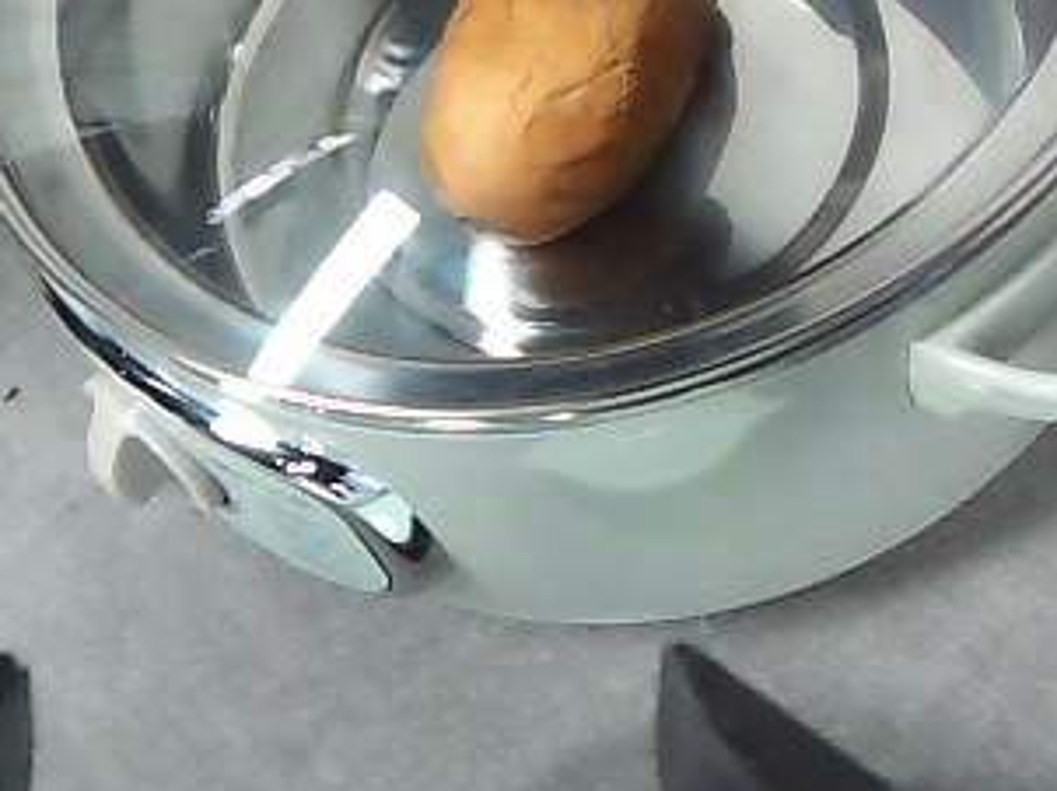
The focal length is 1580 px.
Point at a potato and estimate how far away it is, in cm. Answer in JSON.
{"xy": [575, 40], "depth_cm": 32.4}
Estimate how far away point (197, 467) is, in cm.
31.6
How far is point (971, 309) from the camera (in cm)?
25.5
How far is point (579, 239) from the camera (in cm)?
37.6
